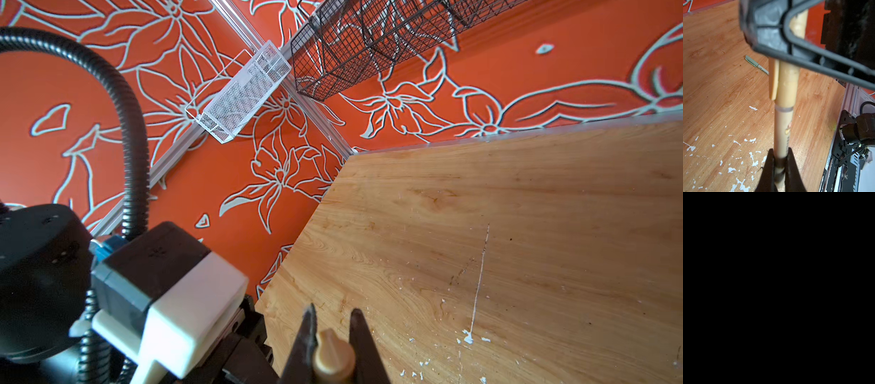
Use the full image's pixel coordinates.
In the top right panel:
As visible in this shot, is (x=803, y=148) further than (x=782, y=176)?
Yes

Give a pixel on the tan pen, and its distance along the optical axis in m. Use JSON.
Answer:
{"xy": [782, 132], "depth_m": 0.068}

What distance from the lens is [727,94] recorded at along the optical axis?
13.48 inches

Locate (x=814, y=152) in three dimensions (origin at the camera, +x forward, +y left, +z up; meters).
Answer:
(0.367, -0.117, -0.174)

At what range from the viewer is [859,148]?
37.9 cm

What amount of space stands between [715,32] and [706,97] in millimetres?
257

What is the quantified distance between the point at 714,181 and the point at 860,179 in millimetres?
460

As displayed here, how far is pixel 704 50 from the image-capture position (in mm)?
372

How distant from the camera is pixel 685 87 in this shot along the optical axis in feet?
1.013

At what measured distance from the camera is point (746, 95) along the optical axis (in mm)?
362

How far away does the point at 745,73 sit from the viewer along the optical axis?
0.391 m

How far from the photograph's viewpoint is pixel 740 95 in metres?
0.355

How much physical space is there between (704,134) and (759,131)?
142 millimetres

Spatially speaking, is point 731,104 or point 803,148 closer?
point 731,104

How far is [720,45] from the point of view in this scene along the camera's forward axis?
1.314ft

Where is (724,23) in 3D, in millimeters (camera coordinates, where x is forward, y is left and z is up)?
(449, 234, 291)

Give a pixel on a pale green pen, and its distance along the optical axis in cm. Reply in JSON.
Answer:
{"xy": [756, 65], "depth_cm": 41.4}

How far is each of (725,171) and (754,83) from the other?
0.825ft

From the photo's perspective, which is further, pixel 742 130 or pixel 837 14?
pixel 742 130

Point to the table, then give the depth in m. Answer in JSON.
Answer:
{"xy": [688, 83], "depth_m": 0.315}
